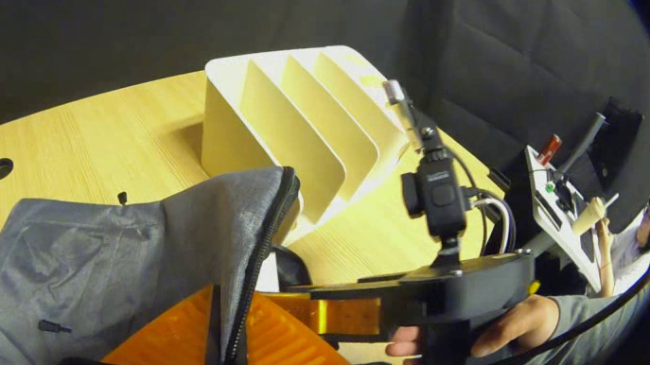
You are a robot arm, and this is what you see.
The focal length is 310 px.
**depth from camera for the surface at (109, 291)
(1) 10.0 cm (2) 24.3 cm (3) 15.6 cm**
(2) 24.3 cm

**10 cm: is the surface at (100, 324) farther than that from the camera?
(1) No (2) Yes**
(2) Yes

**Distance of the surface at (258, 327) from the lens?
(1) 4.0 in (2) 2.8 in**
(1) 4.0 in

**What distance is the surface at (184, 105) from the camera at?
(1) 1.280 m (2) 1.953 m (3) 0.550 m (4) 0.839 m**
(3) 0.550 m

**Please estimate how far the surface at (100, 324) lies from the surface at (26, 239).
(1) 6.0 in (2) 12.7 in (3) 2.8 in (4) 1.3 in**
(1) 6.0 in

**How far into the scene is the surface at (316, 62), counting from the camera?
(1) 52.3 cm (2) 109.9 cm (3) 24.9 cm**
(1) 52.3 cm

